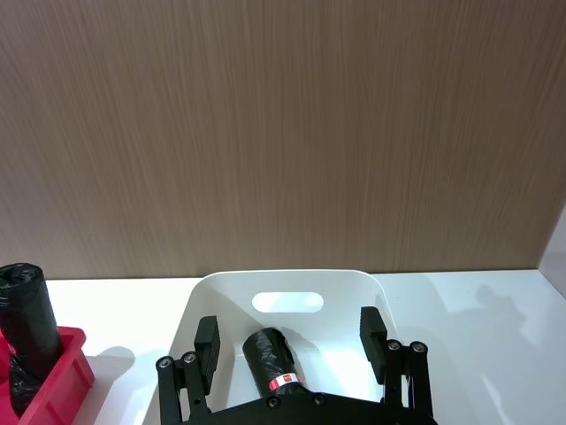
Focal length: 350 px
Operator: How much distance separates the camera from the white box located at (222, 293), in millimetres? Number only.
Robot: 387
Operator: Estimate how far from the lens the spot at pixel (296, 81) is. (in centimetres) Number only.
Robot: 40.0
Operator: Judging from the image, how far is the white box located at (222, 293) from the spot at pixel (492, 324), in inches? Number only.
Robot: 14.2
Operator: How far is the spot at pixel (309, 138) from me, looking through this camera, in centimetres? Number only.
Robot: 43.6
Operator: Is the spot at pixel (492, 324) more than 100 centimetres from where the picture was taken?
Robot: No.
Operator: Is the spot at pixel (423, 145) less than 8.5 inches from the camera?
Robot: No.
